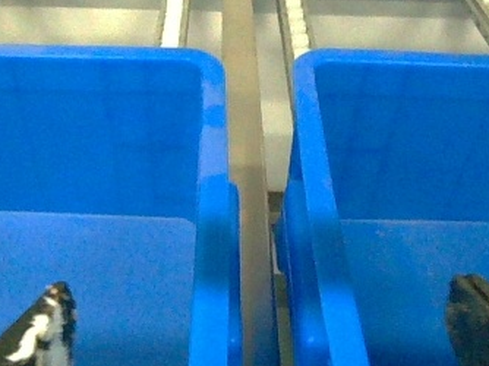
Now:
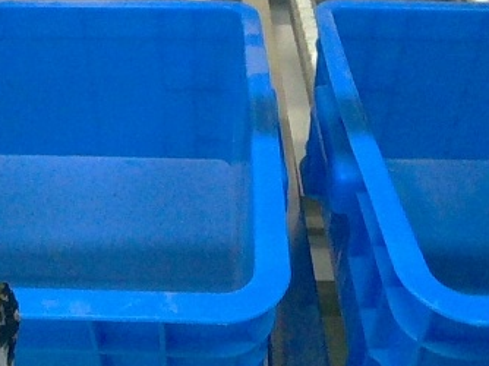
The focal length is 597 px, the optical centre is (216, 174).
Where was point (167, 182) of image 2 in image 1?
[121, 248]
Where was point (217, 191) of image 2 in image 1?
[177, 261]
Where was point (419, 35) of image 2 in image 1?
[418, 93]
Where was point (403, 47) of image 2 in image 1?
[398, 105]
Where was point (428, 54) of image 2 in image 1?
[428, 114]
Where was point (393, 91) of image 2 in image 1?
[384, 151]
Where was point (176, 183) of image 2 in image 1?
[131, 250]
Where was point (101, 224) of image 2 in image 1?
hidden
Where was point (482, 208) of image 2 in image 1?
hidden
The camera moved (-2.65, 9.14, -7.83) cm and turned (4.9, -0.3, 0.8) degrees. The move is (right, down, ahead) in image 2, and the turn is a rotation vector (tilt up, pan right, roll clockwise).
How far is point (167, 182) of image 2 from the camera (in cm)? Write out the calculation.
Match in image 1: (121, 248)
Lens distortion: small
With the camera's turn undone = (121, 248) rotated by (-4.9, 0.3, -0.8) degrees = (124, 302)
Disparity in y = 302 - 182 = 120 px
Pixels from centre = 302 - 174 = 128 px
Depth = (focal length × move down - pixels from centre × move ahead) / disparity = (597 × 9.14 - 128 × (-7.83)) / 120 = (5456.58 - (-1002.24)) / 120 = 6458.82 / 120 = 53.8 cm
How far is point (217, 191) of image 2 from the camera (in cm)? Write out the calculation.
Match in image 1: (177, 261)
Lens distortion: small
With the camera's turn undone = (177, 261) rotated by (-4.9, 0.3, -0.8) degrees = (181, 314)
Disparity in y = 314 - 191 = 123 px
Pixels from centre = 314 - 174 = 140 px
Depth = (focal length × move down - pixels from centre × move ahead) / disparity = (597 × 9.14 - 140 × (-7.83)) / 123 = (5456.58 - (-1096.2)) / 123 = 6552.78 / 123 = 53.3 cm
